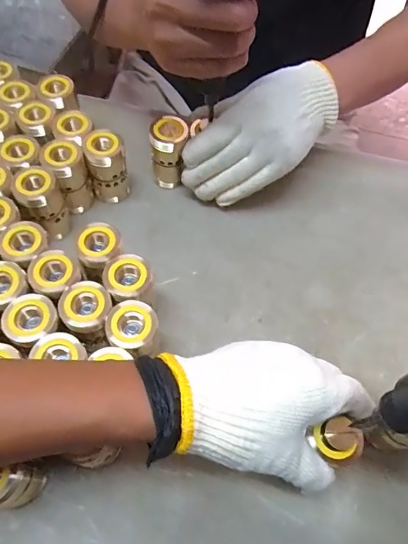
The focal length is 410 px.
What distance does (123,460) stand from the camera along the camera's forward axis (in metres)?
0.339

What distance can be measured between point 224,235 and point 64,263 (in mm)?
180

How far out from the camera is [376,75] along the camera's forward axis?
17.50 inches

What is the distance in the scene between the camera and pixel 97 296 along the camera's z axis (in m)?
0.331

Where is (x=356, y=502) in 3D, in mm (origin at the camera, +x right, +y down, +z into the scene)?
(125, 189, 339)

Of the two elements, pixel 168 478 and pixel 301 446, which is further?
pixel 168 478

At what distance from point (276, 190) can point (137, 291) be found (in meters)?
0.235

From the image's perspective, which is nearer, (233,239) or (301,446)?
(301,446)

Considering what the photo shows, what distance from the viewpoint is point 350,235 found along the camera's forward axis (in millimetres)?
463

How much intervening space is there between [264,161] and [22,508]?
0.363 metres

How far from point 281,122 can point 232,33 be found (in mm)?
110

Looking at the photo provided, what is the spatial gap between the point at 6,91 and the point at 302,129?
320mm

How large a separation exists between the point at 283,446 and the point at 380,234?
30.3 centimetres

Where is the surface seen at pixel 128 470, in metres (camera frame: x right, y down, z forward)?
(-0.062, 0.162, 0.337)

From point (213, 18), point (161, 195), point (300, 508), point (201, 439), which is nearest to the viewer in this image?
point (201, 439)

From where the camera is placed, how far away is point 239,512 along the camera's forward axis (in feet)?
1.071

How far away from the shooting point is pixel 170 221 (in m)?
0.459

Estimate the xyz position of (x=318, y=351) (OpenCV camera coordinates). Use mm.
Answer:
(110, 76, 396)

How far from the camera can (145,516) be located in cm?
32.5

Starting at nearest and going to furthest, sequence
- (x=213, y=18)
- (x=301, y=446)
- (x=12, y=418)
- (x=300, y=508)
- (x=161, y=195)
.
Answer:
(x=12, y=418)
(x=301, y=446)
(x=213, y=18)
(x=300, y=508)
(x=161, y=195)

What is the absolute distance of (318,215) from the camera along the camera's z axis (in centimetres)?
47.4

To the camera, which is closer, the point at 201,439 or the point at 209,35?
the point at 201,439

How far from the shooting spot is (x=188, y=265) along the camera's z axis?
1.419 feet
